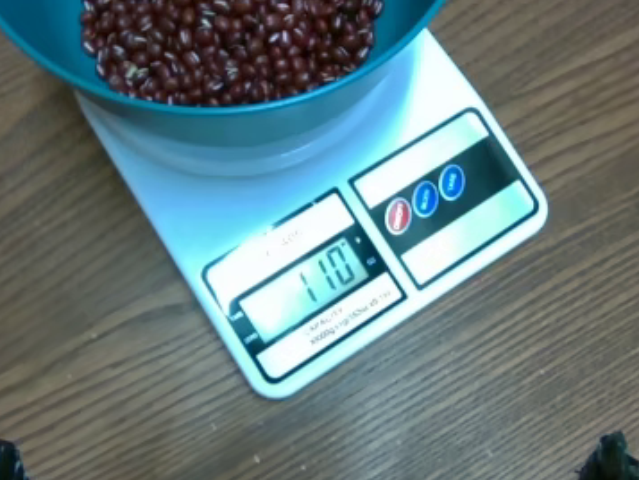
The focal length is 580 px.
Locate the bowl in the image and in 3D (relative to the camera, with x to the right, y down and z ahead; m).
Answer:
(417,27), at (0.029, -0.063, 0.175)

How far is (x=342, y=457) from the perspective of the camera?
23.7 centimetres

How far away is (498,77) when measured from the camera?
29.0cm

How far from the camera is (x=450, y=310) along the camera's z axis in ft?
0.84

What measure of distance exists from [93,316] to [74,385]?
0.03m

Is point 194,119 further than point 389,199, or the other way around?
point 389,199

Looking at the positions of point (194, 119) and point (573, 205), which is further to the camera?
point (573, 205)

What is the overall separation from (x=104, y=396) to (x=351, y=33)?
180 millimetres

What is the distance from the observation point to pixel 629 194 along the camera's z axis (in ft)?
0.91

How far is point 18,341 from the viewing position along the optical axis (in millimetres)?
244

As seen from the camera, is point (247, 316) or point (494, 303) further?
point (494, 303)

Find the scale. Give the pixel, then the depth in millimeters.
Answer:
(453, 253), 248 millimeters

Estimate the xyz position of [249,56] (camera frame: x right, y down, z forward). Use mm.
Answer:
(-27, -70, 226)

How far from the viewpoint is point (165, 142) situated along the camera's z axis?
0.22 meters

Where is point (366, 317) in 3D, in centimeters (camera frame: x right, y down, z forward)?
(1.9, 3.2, 23.9)

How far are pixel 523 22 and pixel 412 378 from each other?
0.19 metres

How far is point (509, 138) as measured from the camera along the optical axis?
281 mm

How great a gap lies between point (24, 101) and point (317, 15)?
147 millimetres

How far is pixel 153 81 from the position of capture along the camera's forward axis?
22.5 cm
